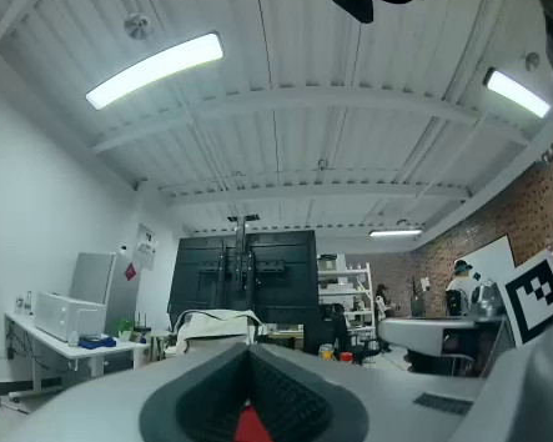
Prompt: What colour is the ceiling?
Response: White

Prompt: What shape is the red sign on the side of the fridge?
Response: A diamond

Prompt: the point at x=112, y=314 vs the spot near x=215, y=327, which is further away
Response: the point at x=112, y=314

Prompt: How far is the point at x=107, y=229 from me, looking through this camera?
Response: 1.87 m

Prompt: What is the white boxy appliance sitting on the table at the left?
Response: It looks like a microwave oven.

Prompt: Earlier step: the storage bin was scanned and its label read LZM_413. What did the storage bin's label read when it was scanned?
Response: LZM_413

